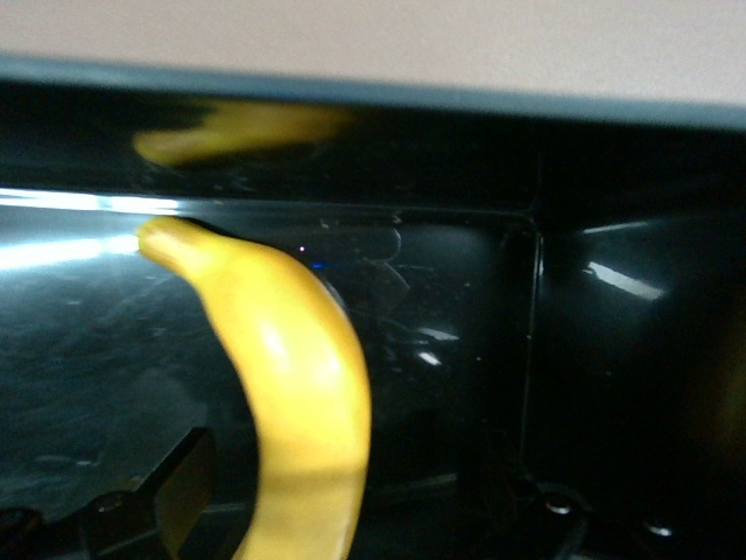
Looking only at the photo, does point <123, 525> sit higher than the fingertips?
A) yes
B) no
B)
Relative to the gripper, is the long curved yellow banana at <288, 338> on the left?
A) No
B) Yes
B)
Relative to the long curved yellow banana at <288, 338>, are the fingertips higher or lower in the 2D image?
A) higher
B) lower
B)
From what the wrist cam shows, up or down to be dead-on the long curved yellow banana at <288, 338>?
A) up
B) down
A)
